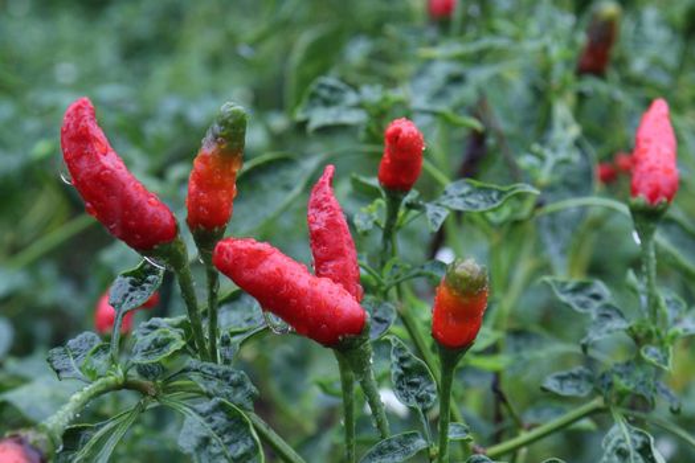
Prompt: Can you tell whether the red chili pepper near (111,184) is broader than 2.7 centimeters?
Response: no

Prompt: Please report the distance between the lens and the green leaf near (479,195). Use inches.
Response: about 16.7 inches

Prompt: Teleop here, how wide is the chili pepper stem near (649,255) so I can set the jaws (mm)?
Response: about 4 millimeters

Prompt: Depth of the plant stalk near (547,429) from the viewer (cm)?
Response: about 42.8 centimeters

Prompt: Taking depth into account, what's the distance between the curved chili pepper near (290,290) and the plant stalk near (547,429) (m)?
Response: about 0.098 meters

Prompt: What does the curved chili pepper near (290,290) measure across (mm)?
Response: about 13 millimeters

